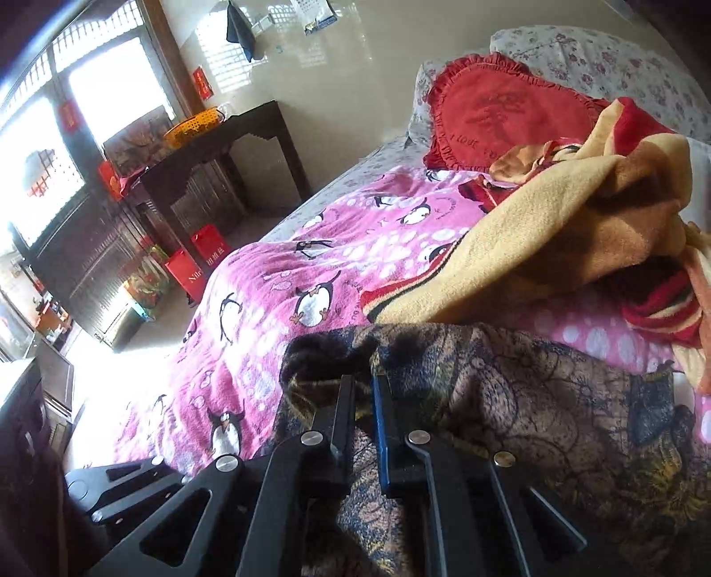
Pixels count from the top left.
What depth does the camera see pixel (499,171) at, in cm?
Approximately 31.9 centimetres.
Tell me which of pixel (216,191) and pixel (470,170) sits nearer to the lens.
Looks like pixel (470,170).
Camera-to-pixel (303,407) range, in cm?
Close to 13.3 centimetres.
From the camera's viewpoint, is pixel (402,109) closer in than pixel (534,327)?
no
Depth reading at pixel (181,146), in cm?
Somewhere near 86.9 centimetres.
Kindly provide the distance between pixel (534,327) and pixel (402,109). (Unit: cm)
Around 111.6 centimetres, point to point.
